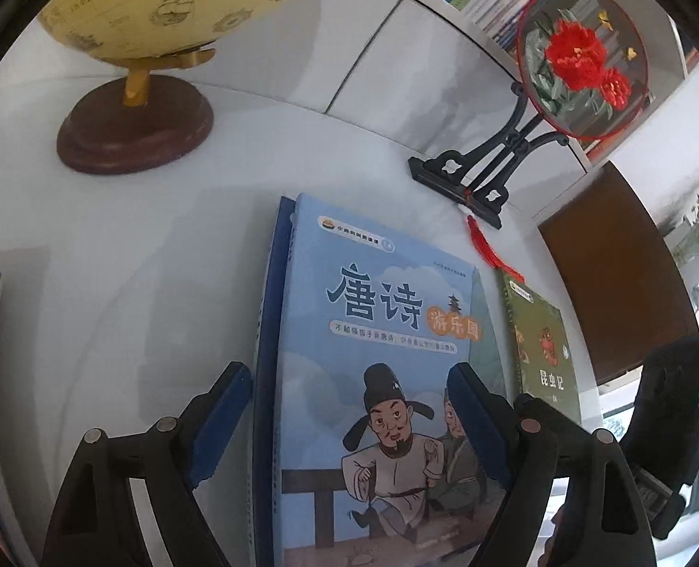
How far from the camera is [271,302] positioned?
135 millimetres

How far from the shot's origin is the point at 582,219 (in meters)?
0.447

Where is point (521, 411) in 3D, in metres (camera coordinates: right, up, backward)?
(0.084, -0.061, -0.112)

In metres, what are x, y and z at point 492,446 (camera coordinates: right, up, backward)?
(0.044, -0.049, -0.070)

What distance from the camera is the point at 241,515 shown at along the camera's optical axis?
8.8 centimetres

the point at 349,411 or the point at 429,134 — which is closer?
the point at 349,411

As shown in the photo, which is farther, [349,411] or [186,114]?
[186,114]

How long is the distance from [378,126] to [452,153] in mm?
98

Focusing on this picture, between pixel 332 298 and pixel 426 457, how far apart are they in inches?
3.89

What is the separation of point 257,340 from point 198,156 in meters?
0.143

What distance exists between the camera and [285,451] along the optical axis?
0.321 ft

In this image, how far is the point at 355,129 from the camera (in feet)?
0.993

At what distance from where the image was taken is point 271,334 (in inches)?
5.02

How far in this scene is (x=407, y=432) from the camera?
0.130m

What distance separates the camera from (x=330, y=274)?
0.155 metres

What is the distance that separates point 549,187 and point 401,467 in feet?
1.838

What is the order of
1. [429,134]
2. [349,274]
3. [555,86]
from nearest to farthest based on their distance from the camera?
[349,274] → [555,86] → [429,134]

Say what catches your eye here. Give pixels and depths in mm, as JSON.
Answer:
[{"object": "black stand", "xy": [513, 140], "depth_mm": 262}, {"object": "white table", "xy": [139, 280], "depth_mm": 116}, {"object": "blue picture book", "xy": [379, 373], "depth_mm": 140}, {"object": "green insect book", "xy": [542, 345], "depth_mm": 274}]
